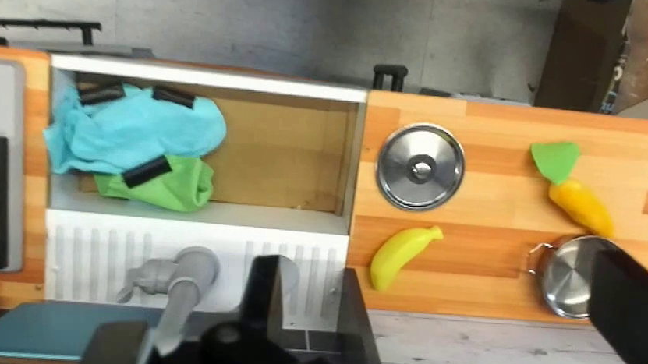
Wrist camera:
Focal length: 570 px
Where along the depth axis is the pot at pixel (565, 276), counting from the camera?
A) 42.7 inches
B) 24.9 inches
B)
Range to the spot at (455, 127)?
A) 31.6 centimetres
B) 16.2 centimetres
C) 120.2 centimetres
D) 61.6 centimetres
D)
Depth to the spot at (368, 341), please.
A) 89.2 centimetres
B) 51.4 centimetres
B)
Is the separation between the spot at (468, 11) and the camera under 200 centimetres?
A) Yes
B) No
A)
